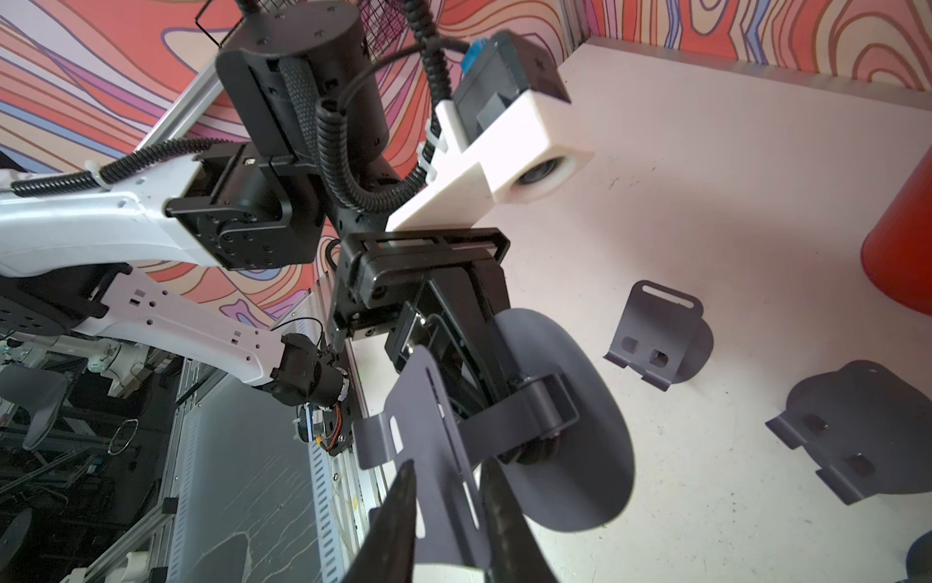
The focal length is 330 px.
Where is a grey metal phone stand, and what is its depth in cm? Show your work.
Pixel: (661, 343)
Edge pixels: (620, 320), (709, 356)
Size in the image = √((709 - 620)² + (356 - 320)²) = 96 px
True size ≈ 9.7 cm
Distance = focal length × true size / size in the image = 330 × 9.7 / 96 = 33.3 cm
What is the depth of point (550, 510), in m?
0.13
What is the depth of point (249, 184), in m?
0.21
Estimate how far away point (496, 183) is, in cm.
11.8
